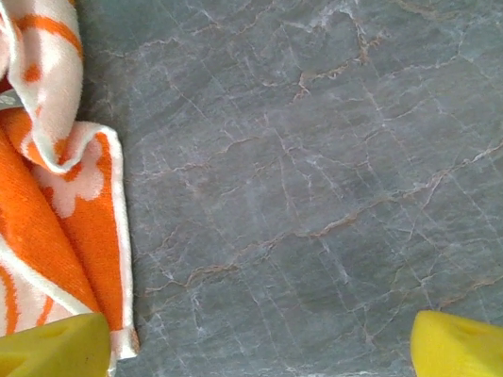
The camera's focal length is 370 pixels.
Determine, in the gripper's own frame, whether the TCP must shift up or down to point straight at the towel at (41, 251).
down

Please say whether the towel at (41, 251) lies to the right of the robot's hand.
no

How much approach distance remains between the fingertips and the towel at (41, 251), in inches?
3.5 inches

